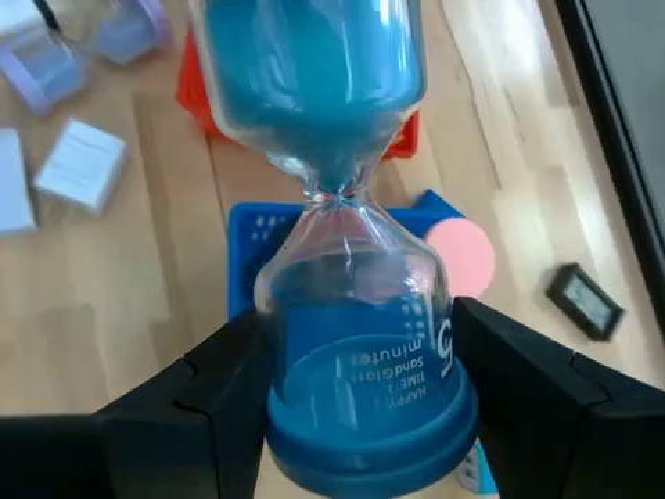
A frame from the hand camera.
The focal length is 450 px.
Operator: I'm wondering how far the spot at pixel column 601, row 196 is from the blue end cap located at column 304, row 363. [cm]
Robot: approximately 42.5 centimeters
Operator: Give me the range from the camera to the blue end cap located at column 304, row 363. [cm]
Robot: approximately 8.3 centimeters
Operator: Check which of the spot at pixel column 378, row 142 and the spot at pixel column 115, row 222 is farther from the camera.
Robot: the spot at pixel column 115, row 222
Operator: Compared with the spot at pixel column 139, row 322, is the spot at pixel column 334, row 128 farther from the camera? True or false?
Robot: false
Operator: Is distance camera to the spot at pixel column 601, row 196 smaller than 20 centimeters? True or false?
Robot: false
Operator: In terms of depth, which comes first from the camera: the spot at pixel column 471, row 309 or the spot at pixel column 543, row 96?
Robot: the spot at pixel column 471, row 309
Operator: Distance, the spot at pixel column 334, row 128 to the spot at pixel column 543, row 96 in cm?
Robot: approximately 41.4 centimeters
